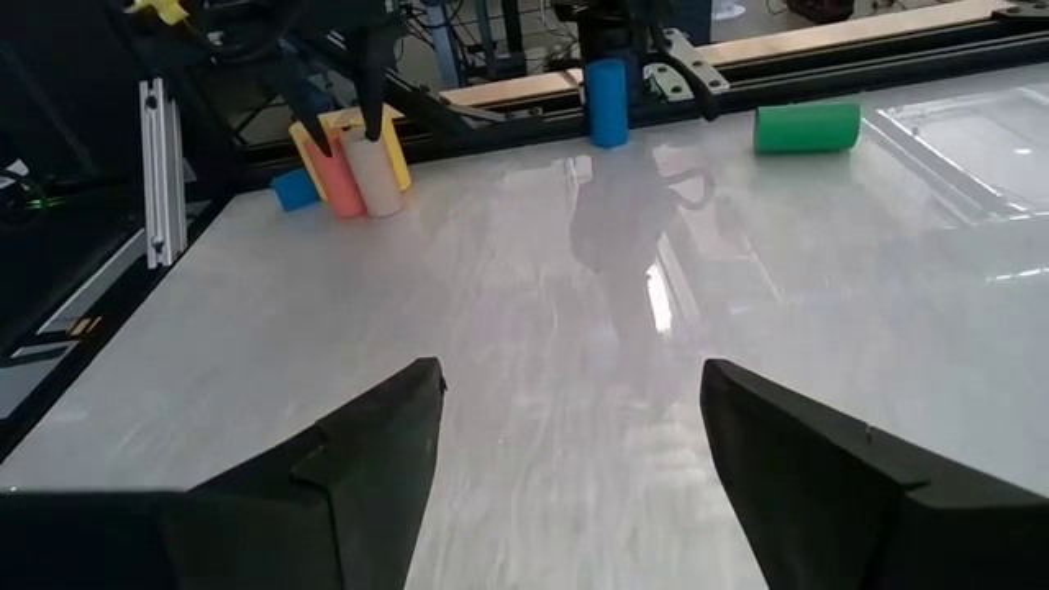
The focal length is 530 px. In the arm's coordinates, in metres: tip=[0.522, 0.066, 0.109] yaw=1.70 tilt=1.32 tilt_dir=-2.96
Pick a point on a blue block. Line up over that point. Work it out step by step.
Blue block: at (292, 186)
Spot straight below the gripper: below the picture
Offset right in the picture: about -0.214 m
Offset up in the picture: about 0.318 m
Picture right, in the arm's axes = (cos(yaw), sin(yaw)) = (cos(1.70), sin(1.70)) = (-0.129, 0.992)
Picture up, in the arm's axes = (-sin(yaw), cos(yaw)) = (-0.992, -0.129)
Move = offset right * picture right + offset up * picture up = -0.214 * (-0.129, 0.992) + 0.318 * (-0.992, -0.129) = (-0.288, -0.253) m
Goal = tip + move = (0.522, 0.066) + (-0.288, -0.253) = (0.234, -0.187) m
Length of the move = sqrt((-0.288)^2 + (-0.253)^2) = 0.383 m
Lined up before the move (within 0.02 m)? 0.383 >= 0.02, so no
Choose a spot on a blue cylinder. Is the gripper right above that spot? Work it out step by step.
Blue cylinder: at (607, 71)
Spot straight below the gripper: below the picture
Offset right in the picture: about 0.046 m
Offset up in the picture: about 0.342 m
Picture right, in the arm's axes = (cos(yaw), sin(yaw)) = (cos(1.70), sin(1.70)) = (-0.129, 0.992)
Picture up, in the arm's axes = (-sin(yaw), cos(yaw)) = (-0.992, -0.129)
Move = offset right * picture right + offset up * picture up = 0.046 * (-0.129, 0.992) + 0.342 * (-0.992, -0.129) = (-0.345, 0.002) m
Goal = tip + move = (0.522, 0.066) + (-0.345, 0.002) = (0.177, 0.068) m
Length of the move = sqrt((-0.345)^2 + 0.002^2) = 0.345 m
Lined up (within 0.02 m)? 0.345 >= 0.02, so no
